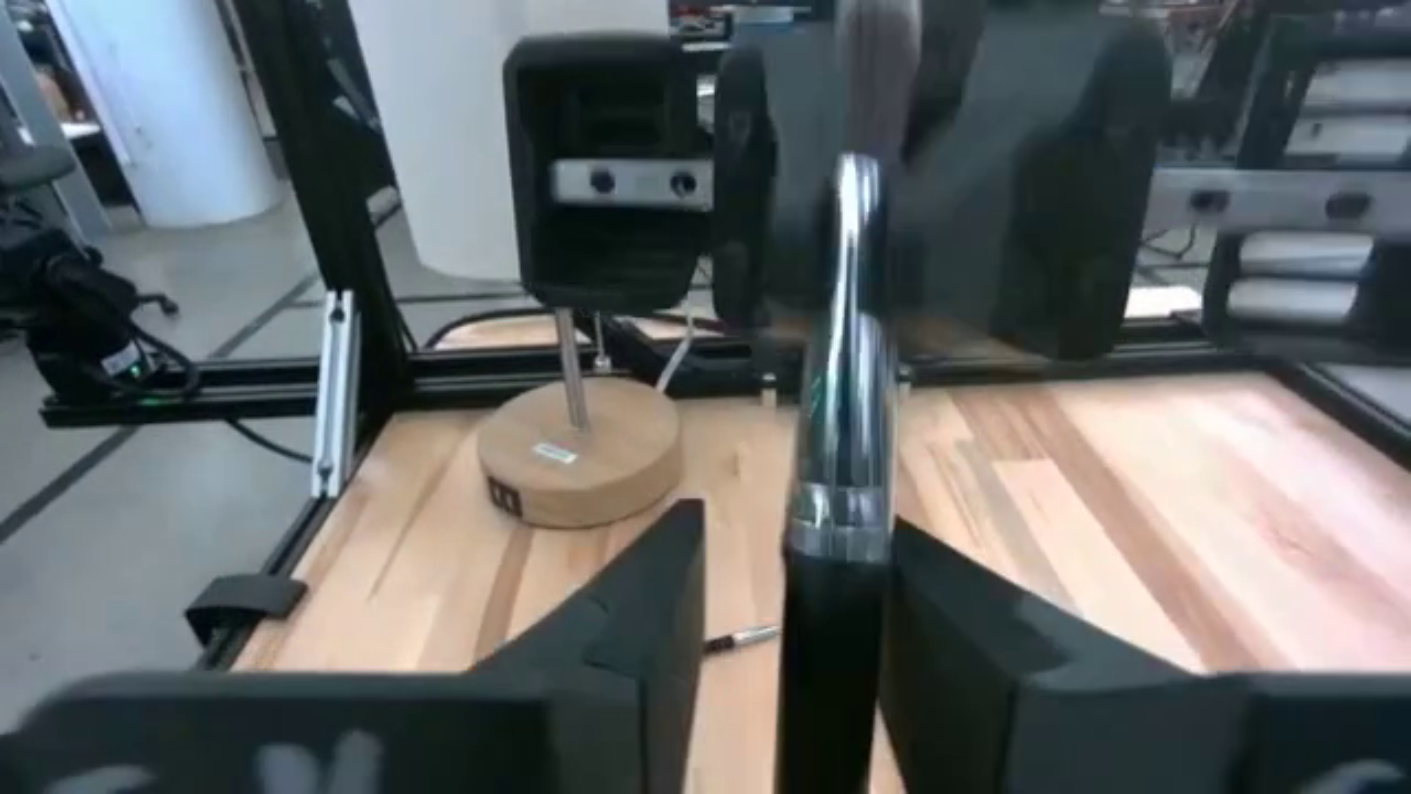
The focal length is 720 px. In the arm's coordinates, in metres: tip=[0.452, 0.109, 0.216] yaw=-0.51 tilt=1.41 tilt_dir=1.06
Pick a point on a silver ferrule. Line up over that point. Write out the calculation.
Silver ferrule: pixel (841, 492)
Spot straight below the gripper: (777, 522)
Offset right in the picture ≈ 0.005 m
Offset up in the picture ≈ -0.020 m (measured in the arm's xy plane; from this camera angle, the point appears above the landing spot)
Picture right, in the arm's axes = (cos(yaw), sin(yaw)) = (cos(-0.51), sin(-0.51)) = (0.873, -0.488)
Picture up, in the arm's axes = (-sin(yaw), cos(yaw)) = (0.488, 0.873)
Move = offset right × picture right + offset up × picture up = 0.005 × (0.873, -0.488) + (-0.020) × (0.488, 0.873) = (-0.005, -0.020) m
Target = tip + move = (0.452, 0.109) + (-0.005, -0.020) = (0.447, 0.089) m
Distance to move = √((-0.005)² + (-0.020)²) = 0.021 m
Lined up before moving (within 0.02 m)? 0.021 ≥ 0.02, so no
